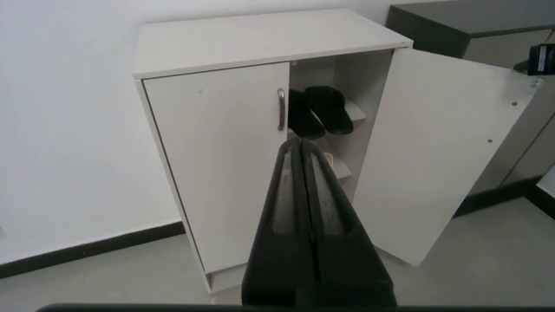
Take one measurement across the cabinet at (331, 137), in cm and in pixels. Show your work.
True size ≈ 63.9 cm
Opposite edges: (161, 160), (520, 113)
Size in the image = √((520 − 161)² + (160 − 113)²) = 362 px
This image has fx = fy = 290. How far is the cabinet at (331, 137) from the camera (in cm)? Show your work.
Distance = focal length × true size ÷ size in the image = 290 × 63.9 ÷ 362 = 51.2 cm
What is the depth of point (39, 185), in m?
0.745
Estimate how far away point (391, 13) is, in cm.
74.6
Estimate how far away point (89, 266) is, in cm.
92.7
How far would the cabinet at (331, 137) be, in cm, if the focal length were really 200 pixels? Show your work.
Distance = focal length × true size ÷ size in the image = 200 × 63.9 ÷ 362 = 35.3 cm
